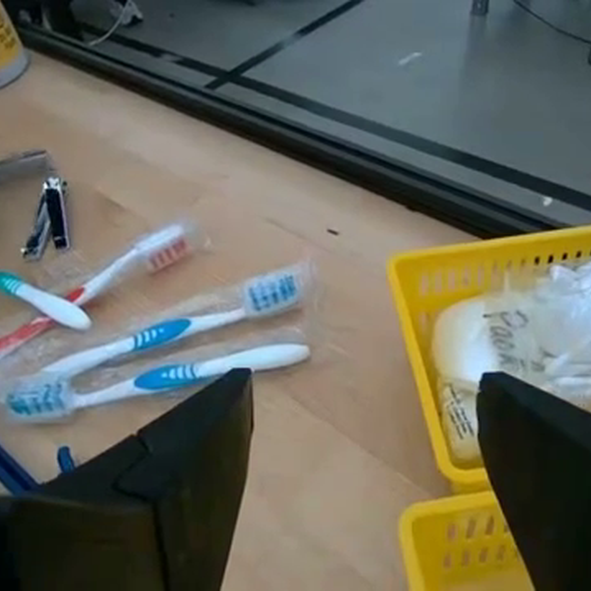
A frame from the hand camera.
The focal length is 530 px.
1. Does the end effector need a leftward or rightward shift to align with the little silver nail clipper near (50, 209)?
left
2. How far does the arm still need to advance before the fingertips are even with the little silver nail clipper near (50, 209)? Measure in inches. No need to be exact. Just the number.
11
